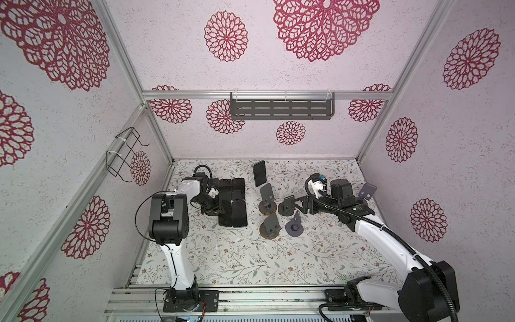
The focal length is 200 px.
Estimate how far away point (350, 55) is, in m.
0.836
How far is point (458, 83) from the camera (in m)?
0.671
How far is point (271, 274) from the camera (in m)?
0.819
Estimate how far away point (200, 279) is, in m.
0.808
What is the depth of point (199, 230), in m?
0.945
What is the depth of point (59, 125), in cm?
56.3
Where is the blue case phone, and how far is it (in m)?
(238, 187), 1.101 m
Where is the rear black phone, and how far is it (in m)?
(259, 169), 1.005 m
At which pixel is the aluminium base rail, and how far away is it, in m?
(122, 301), 0.767 m
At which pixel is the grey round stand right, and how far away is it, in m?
(366, 192), 0.982 m
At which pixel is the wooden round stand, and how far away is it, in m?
(270, 228), 0.875 m
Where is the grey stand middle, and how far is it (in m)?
(287, 208), 0.963 m
